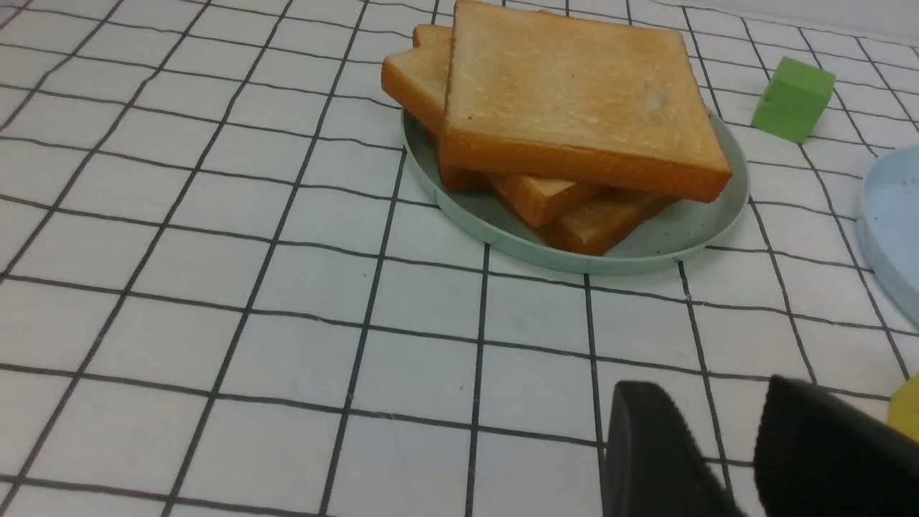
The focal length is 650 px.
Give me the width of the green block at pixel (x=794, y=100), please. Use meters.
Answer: Around 0.036 m, I'd say.
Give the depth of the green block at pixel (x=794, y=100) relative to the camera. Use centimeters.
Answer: Close to 39.3 cm.
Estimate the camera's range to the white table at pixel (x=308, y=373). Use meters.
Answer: Approximately 0.247 m.
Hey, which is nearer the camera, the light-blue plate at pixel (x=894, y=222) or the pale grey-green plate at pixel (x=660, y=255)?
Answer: Pretty sure it's the pale grey-green plate.
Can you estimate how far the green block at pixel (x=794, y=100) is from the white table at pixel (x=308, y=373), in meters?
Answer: I'd say 0.329 m.
